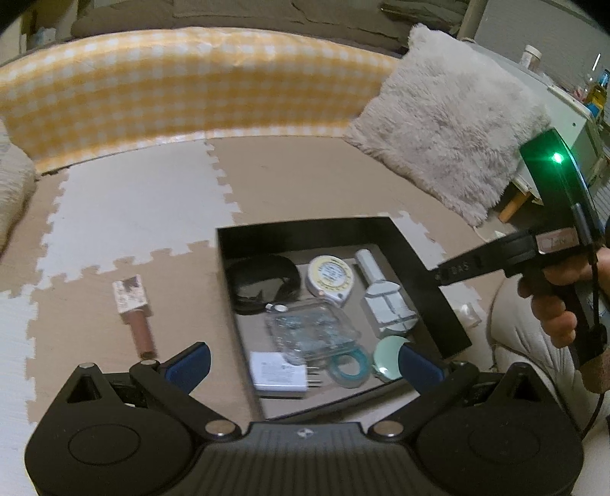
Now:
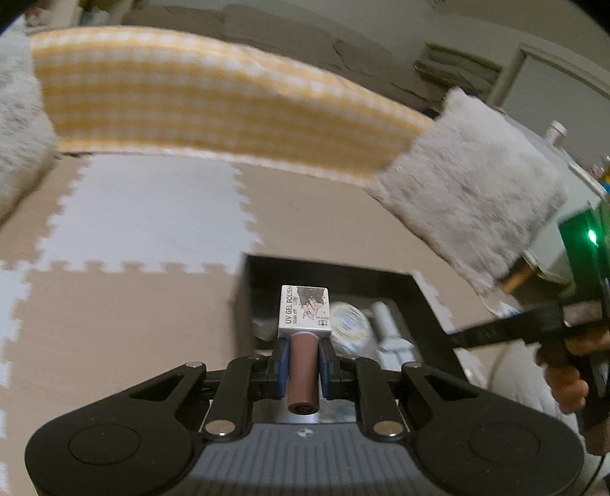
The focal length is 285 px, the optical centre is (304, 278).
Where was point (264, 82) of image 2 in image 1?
[215, 58]
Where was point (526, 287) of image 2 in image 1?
[524, 214]
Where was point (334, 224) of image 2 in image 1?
[312, 178]
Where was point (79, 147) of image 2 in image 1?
[55, 164]
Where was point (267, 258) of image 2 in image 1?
[239, 227]
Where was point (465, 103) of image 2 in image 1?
[429, 38]
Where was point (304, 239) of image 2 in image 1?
[283, 199]
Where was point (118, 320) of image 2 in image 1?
[119, 315]
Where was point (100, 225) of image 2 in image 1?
[88, 232]
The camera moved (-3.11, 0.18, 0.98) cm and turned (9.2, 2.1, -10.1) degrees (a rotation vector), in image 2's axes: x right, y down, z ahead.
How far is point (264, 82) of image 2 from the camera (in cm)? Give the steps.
Match in image 1: (215, 58)
Lens distortion: too large to triangulate
Depth ≈ 38.5 cm
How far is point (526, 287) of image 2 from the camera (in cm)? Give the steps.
Match in image 1: (524, 214)
Lens distortion: too large to triangulate
Depth ≈ 65.5 cm
